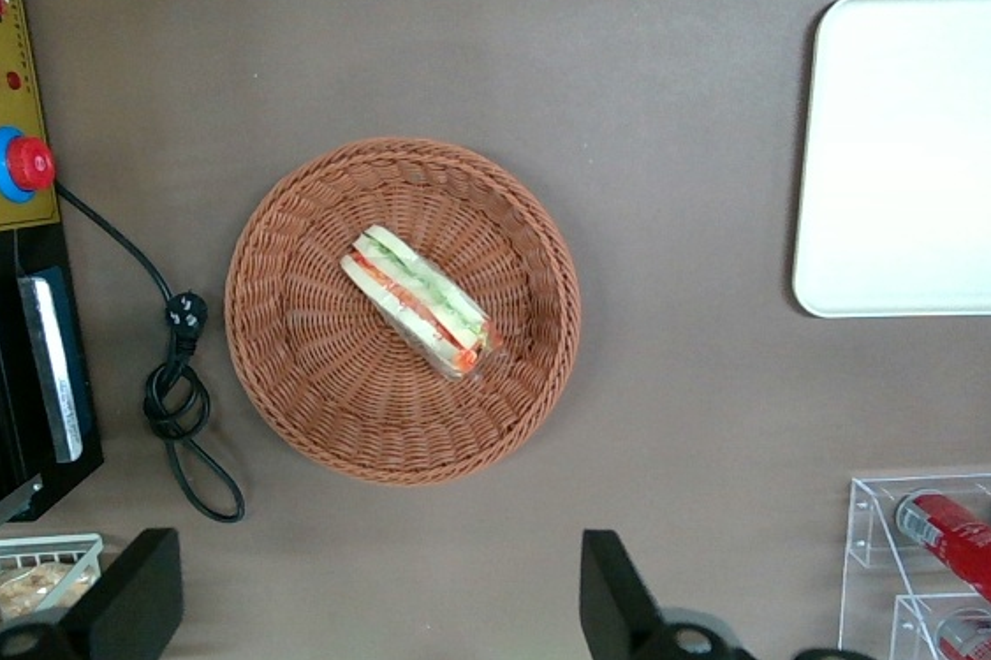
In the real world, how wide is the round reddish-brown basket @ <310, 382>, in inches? 11.5
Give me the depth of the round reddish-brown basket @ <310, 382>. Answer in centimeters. 61.8
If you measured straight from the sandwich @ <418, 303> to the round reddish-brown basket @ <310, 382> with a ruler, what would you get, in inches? 6.2
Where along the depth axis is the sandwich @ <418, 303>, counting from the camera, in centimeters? 51.6
